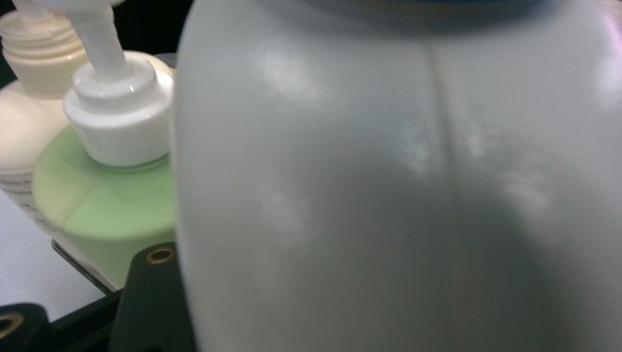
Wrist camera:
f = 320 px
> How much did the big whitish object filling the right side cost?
Can't tell from the photo
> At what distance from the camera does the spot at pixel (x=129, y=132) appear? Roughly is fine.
4 inches
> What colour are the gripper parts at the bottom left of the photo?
Black
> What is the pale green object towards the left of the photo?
It is a bottle with a white pump top.
